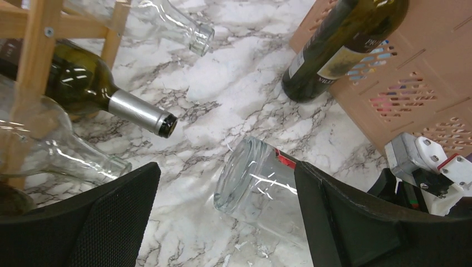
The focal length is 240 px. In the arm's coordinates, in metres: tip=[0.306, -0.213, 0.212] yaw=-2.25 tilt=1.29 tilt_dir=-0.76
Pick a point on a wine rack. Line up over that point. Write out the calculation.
Wine rack: pixel (40, 24)
Going straight down, the gripper lands at: (192, 206)
Offset right in the image ≈ -0.140 m
Offset up in the image ≈ 0.109 m
Image right, in the arm's axes = (cos(yaw), sin(yaw)) = (cos(-2.25), sin(-2.25)) = (-0.628, -0.778)
Image up, in the arm's axes = (-sin(yaw), cos(yaw)) = (0.778, -0.628)
Move = offset right · image right + offset up · image up = -0.140 · (-0.628, -0.778) + 0.109 · (0.778, -0.628) = (0.173, 0.040) m
New position = tip + move = (0.306, -0.213) + (0.173, 0.040) = (0.479, -0.173) m
Length of the move = √(0.173² + 0.040²) = 0.178 m
Lined up already (within 0.02 m)? 0.178 ≥ 0.02, so no
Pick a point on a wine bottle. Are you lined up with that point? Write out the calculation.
Wine bottle: pixel (361, 21)
Going straight down, the gripper lands at: (192, 206)
Offset right in the image ≈ 0.157 m
Offset up in the image ≈ 0.182 m
Image right, in the arm's axes = (cos(yaw), sin(yaw)) = (cos(-2.25), sin(-2.25)) = (-0.628, -0.778)
Image up, in the arm's axes = (-sin(yaw), cos(yaw)) = (0.778, -0.628)
Move = offset right · image right + offset up · image up = 0.157 · (-0.628, -0.778) + 0.182 · (0.778, -0.628) = (0.043, -0.236) m
New position = tip + move = (0.306, -0.213) + (0.043, -0.236) = (0.349, -0.449) m
Length of the move = √(0.043² + (-0.236)²) = 0.240 m
Lined up (within 0.02 m)? 0.240 ≥ 0.02, so no
